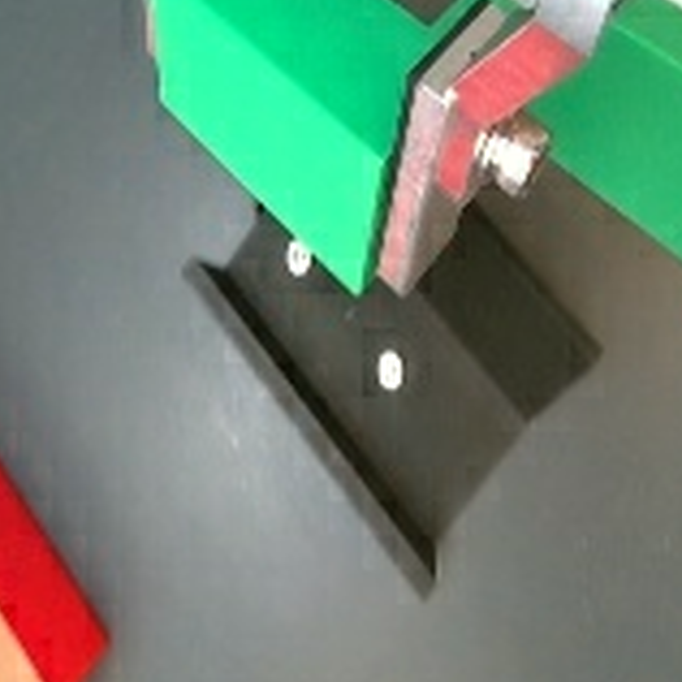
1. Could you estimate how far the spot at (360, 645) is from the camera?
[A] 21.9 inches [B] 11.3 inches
[B]
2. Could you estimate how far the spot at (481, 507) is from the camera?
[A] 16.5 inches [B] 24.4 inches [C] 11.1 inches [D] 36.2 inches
[C]
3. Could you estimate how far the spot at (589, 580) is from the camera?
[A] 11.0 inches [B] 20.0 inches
[A]
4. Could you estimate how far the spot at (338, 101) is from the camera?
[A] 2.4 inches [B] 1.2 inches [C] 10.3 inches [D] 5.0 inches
[D]
